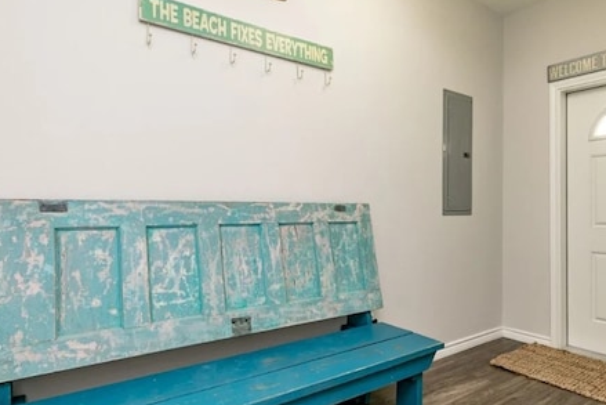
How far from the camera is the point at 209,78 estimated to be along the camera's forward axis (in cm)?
206

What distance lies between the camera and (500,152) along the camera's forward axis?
140 inches

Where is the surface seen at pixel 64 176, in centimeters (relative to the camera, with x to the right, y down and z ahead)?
(-96, -10, 170)

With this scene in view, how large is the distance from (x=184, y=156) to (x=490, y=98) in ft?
8.86

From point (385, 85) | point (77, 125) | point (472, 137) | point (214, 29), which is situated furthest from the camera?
point (472, 137)

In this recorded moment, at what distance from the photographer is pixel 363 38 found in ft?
8.73

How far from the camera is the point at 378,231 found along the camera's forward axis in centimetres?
269

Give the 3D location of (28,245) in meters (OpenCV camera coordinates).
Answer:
(-0.99, 0.16, 1.51)

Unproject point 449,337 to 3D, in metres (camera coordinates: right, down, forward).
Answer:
(1.12, 1.03, 3.10)

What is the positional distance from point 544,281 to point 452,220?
949 mm

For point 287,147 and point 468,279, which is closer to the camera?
point 287,147

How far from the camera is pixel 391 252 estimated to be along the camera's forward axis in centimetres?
276

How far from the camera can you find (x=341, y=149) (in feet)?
8.35

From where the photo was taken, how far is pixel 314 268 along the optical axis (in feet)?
7.17

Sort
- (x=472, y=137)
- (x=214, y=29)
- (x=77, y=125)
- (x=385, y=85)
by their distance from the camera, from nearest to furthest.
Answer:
(x=77, y=125)
(x=214, y=29)
(x=385, y=85)
(x=472, y=137)

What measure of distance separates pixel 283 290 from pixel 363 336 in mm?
494

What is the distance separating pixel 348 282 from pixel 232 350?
2.36 feet

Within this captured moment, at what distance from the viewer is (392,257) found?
2763 mm

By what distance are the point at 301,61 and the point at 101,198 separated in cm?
129

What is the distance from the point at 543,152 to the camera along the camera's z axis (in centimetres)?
330

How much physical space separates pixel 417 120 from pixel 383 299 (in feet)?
4.20

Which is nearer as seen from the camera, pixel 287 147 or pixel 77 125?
pixel 77 125

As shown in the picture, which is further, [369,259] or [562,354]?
[562,354]
